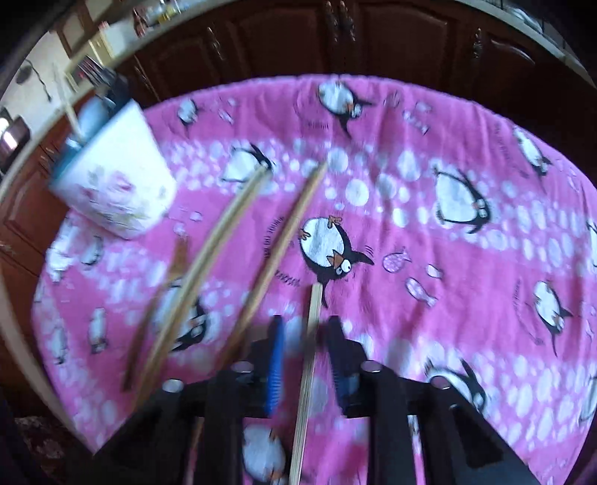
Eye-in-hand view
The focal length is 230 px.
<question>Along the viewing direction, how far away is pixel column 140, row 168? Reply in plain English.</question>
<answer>The camera is 15.3 centimeters from pixel column 140, row 168.</answer>
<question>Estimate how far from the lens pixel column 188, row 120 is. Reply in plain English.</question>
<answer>Close to 22.1 centimeters.</answer>
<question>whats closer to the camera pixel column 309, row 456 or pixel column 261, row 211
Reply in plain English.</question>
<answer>That would be pixel column 309, row 456.</answer>
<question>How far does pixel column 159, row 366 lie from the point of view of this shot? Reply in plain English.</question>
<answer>The camera is 13.3 centimeters from pixel column 159, row 366.</answer>
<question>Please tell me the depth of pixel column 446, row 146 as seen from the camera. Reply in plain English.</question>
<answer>14.3 centimeters or so.</answer>
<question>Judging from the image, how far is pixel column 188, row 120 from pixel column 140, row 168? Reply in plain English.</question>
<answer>Straight line: 11.8 centimeters.</answer>
